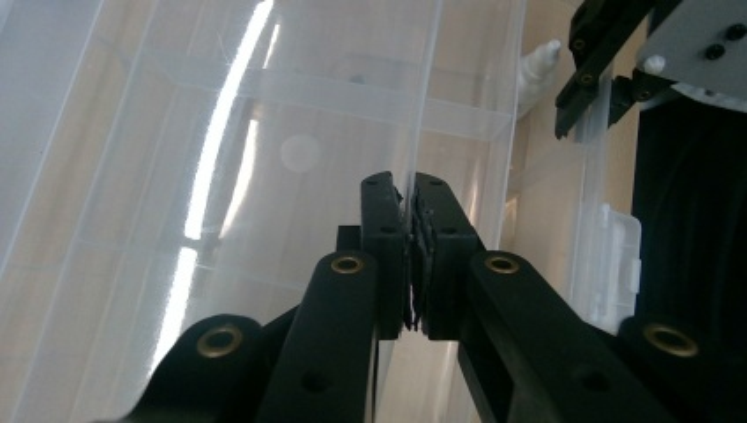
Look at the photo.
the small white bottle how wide around 22 millimeters
